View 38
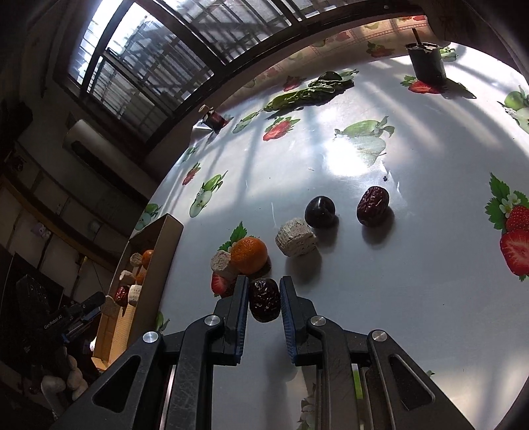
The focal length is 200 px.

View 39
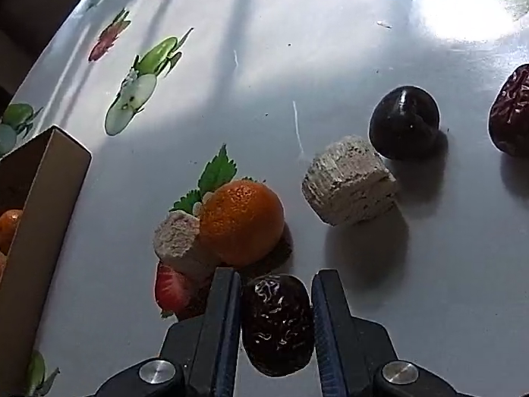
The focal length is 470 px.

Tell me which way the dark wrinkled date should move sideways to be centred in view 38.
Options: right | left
left

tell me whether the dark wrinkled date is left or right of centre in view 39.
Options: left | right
right

